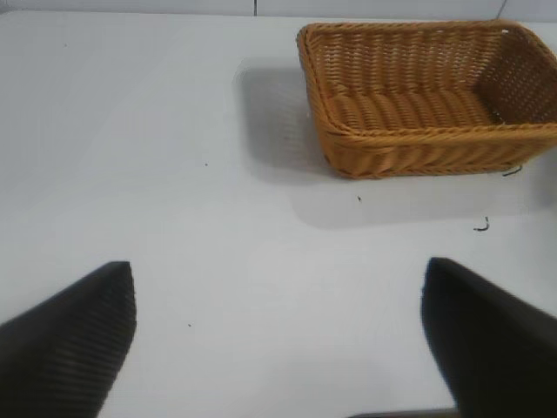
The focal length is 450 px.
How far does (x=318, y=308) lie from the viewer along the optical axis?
1.258 feet

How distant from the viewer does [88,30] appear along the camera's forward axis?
2.011 ft

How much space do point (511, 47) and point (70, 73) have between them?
0.52 m

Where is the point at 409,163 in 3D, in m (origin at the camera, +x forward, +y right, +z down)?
(0.450, 0.125, -0.034)

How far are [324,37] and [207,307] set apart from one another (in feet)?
1.04

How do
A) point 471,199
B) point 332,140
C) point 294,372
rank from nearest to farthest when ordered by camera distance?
point 294,372 → point 332,140 → point 471,199

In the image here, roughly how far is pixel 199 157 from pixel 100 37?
0.26 metres

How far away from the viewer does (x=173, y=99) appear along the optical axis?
53.8 cm

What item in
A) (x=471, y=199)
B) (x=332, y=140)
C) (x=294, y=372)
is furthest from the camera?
(x=471, y=199)

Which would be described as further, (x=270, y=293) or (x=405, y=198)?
(x=405, y=198)

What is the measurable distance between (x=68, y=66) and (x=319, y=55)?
12.27 inches

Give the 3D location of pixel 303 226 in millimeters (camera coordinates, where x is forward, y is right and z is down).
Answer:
(434, 19, 28)

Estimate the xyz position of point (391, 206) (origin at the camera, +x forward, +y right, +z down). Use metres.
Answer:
(0.455, 0.108, 0.009)

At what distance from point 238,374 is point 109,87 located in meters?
0.37

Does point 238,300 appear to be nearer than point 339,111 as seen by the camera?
Yes

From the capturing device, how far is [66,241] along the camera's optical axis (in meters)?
0.41

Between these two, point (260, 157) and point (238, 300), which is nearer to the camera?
point (238, 300)

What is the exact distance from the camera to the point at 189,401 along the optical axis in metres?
0.33

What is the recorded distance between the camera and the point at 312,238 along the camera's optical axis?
0.43 m

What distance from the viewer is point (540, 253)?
0.44 metres

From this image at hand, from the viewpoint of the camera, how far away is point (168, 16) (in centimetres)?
65.1

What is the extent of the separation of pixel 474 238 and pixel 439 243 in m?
0.04

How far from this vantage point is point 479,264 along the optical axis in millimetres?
422
